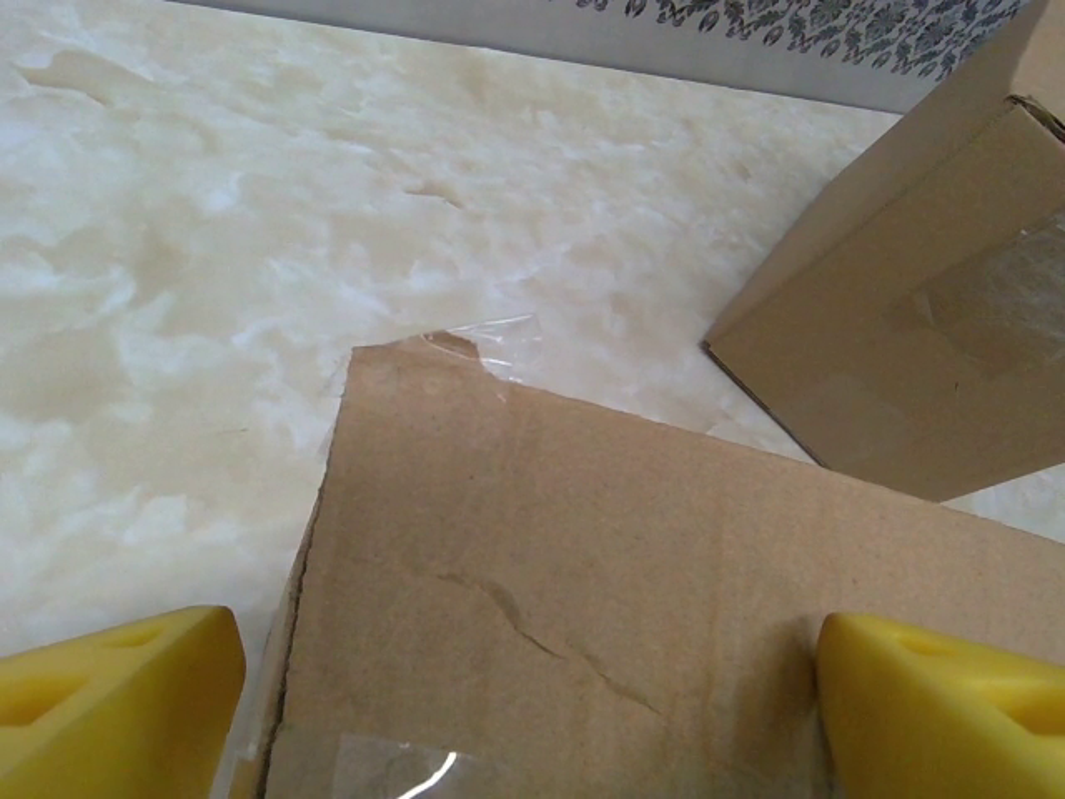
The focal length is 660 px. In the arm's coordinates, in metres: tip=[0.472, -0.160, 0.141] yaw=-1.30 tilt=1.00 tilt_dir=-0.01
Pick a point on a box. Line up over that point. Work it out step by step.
Box: pixel (896, 332)
Going straight down, the gripper lands at: (527, 644)
Gap right in the picture ≈ 0.194 m
Gap up in the picture ≈ 0.142 m
Picture right, in the arm's axes = (cos(yaw), sin(yaw)) = (cos(-1.30), sin(-1.30)) = (0.267, -0.964)
Picture up, in the arm's axes = (-sin(yaw), cos(yaw)) = (0.964, 0.267)
Move = gap right × picture right + gap up × picture up = 0.194 × (0.267, -0.964) + 0.142 × (0.964, 0.267) = (0.189, -0.149) m
New position = tip + move = (0.472, -0.160) + (0.189, -0.149) = (0.661, -0.309) m
Length of the move = √(0.189² + (-0.149)²) = 0.241 m
Lined up before the move (within 0.02 m)? 0.241 ≥ 0.02, so no
